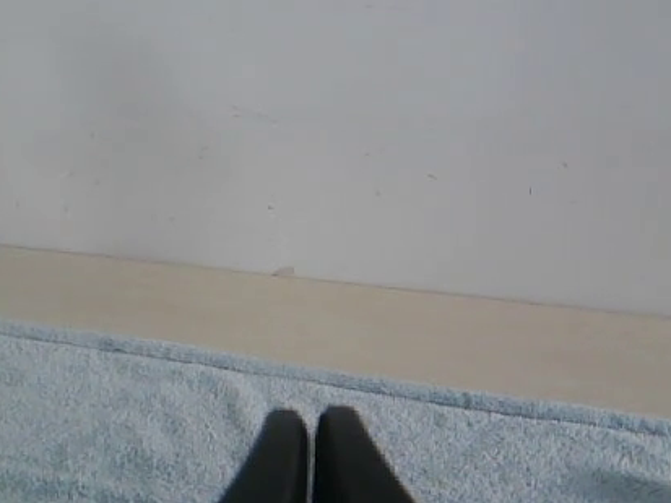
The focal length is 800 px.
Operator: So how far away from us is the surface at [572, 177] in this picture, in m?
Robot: About 0.620 meters
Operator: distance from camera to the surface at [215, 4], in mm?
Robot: About 620 millimeters
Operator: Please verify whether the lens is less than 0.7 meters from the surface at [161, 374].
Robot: Yes
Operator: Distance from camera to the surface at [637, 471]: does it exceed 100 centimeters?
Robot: No
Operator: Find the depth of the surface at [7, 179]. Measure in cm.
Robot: About 73.5 centimeters
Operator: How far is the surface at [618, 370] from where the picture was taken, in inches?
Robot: About 22.4 inches
